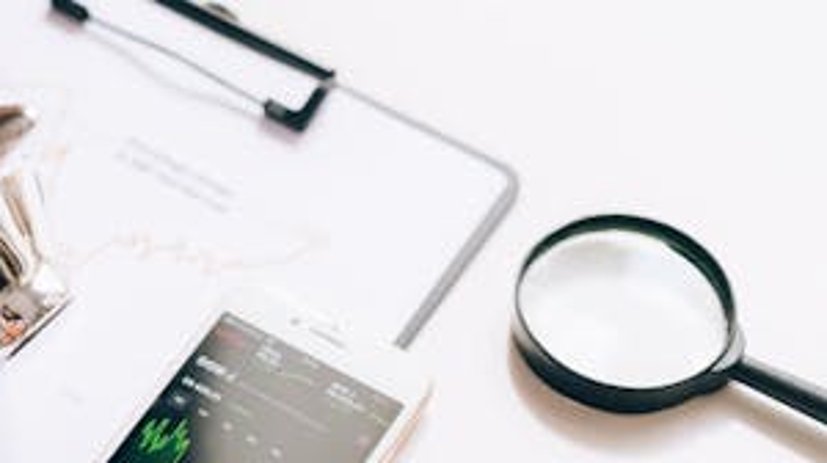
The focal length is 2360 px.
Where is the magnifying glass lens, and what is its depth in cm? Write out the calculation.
Pixel: (624, 310)
Edge pixels: (522, 279), (726, 340)
Apparent size = √((726 − 522)² + (340 − 279)²) = 213 px
Physical size ≈ 6.0 cm
Distance = focal length × physical size ÷ apparent size = 2360 × 6.0 ÷ 213 = 66.5 cm
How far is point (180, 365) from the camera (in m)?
0.657
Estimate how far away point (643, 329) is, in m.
0.663
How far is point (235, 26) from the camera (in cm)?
71.5
